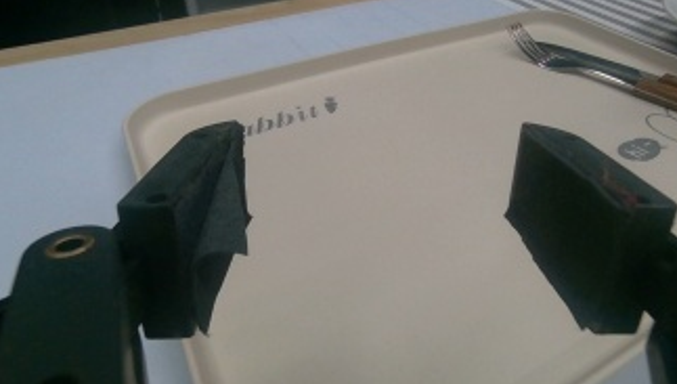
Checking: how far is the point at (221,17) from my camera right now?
457 mm.
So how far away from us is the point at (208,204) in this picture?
91 mm.
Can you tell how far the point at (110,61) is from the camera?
365 mm.
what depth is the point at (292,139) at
276 mm.
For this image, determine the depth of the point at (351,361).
172 mm.
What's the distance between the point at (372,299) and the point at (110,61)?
301 mm.
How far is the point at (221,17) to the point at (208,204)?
419 mm.
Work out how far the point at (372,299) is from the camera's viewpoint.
192 mm.
